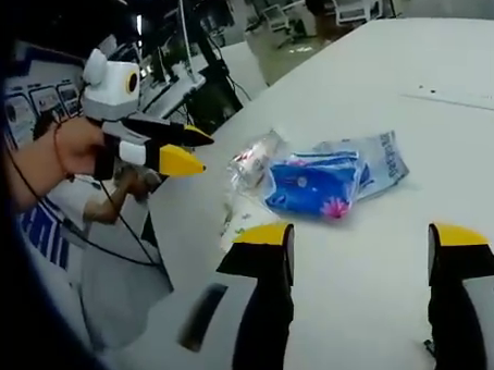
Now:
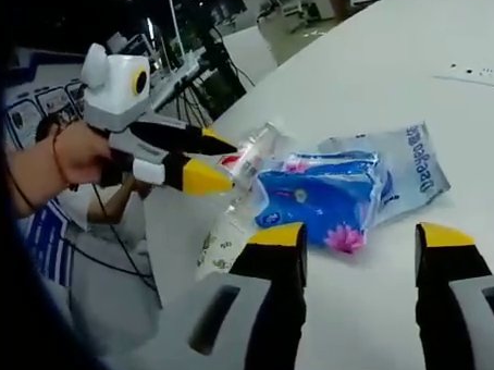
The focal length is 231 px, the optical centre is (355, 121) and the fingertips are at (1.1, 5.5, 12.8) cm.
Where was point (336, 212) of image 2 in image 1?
[328, 191]
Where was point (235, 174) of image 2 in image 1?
[248, 169]
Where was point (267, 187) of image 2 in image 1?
[275, 177]
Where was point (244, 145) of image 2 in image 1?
[250, 146]
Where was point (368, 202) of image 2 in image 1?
[352, 182]
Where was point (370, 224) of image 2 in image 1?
[353, 198]
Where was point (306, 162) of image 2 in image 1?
[304, 159]
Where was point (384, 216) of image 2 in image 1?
[363, 195]
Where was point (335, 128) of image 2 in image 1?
[326, 134]
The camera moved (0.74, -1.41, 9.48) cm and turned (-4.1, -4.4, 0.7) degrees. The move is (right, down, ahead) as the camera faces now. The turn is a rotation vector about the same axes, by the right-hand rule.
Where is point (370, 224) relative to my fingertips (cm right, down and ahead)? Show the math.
Match in image 1: (353, 198)
Lens distortion: too large to triangulate
Estimated depth ≈ 19.1 cm
Right of the camera ≈ 1.3 cm
Down from the camera ≈ 9.2 cm
Offset = (right, down, depth) - fingertips = (1.3, 9.2, 19.1) - (1.1, 5.5, 12.8) = (0.2, 3.7, 6.3) cm
Is that point where the fingertips would close? no
